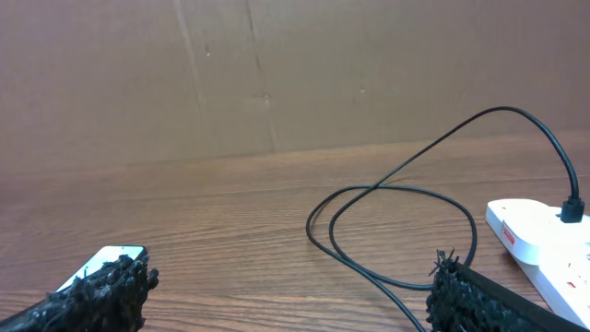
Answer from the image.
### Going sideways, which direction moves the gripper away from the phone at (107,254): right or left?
right

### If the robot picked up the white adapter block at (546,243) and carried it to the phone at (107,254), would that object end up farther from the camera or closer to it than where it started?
farther

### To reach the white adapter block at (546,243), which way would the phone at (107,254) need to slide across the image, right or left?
right

